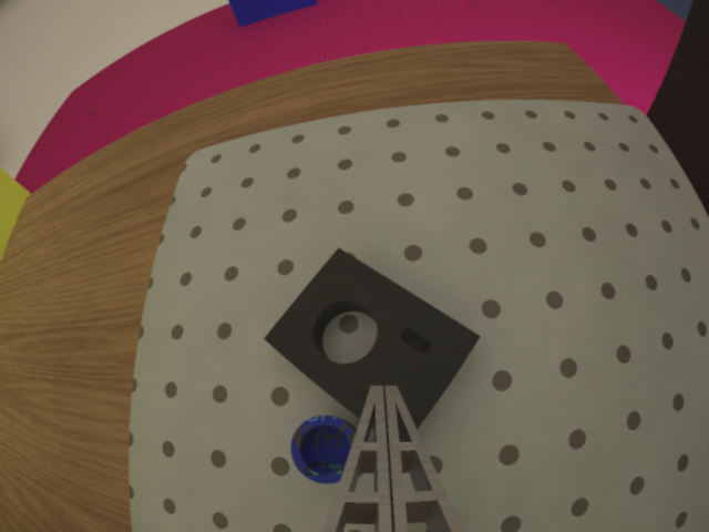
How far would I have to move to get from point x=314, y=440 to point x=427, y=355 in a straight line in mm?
around 71mm

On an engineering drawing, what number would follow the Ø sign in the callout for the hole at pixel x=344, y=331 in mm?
around 32mm

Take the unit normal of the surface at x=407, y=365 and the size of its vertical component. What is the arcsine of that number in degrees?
around 90 deg

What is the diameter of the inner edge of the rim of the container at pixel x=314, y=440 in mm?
around 24mm

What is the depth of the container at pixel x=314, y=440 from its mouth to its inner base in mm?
around 12mm

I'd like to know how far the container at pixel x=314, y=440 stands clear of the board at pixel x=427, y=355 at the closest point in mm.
around 5mm

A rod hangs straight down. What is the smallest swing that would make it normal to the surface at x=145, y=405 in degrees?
around 0 deg

